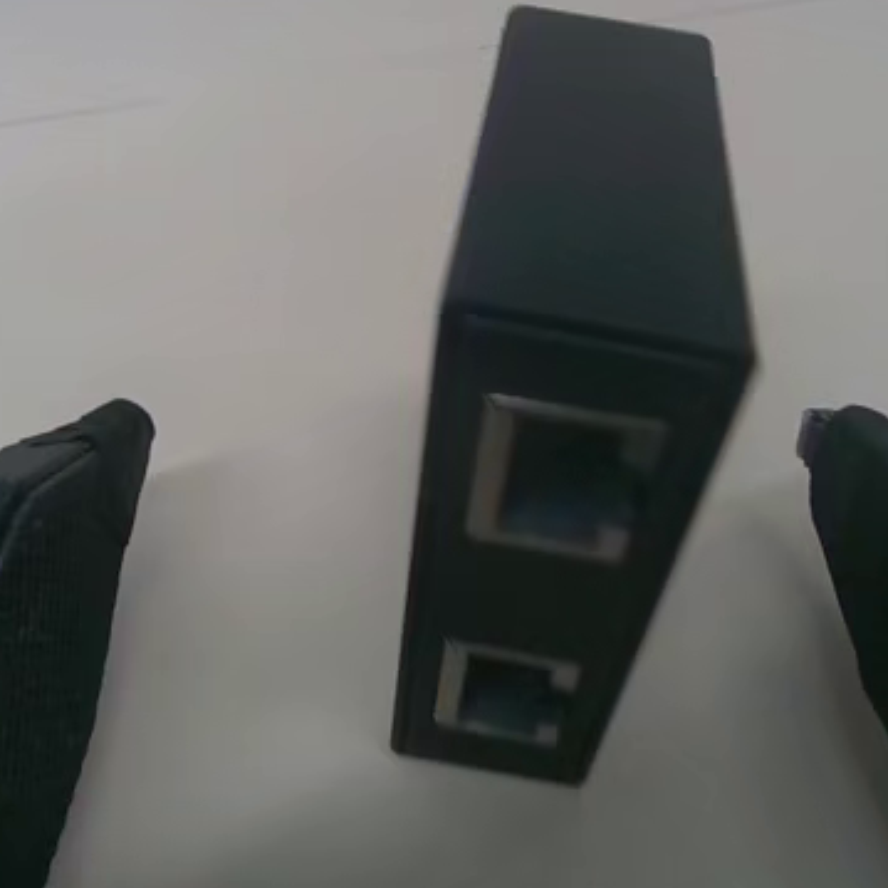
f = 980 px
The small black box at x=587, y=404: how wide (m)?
About 0.020m.
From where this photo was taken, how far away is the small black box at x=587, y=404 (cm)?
6.5cm, roughly.
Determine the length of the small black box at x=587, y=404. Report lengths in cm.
I'd say 7.5cm.
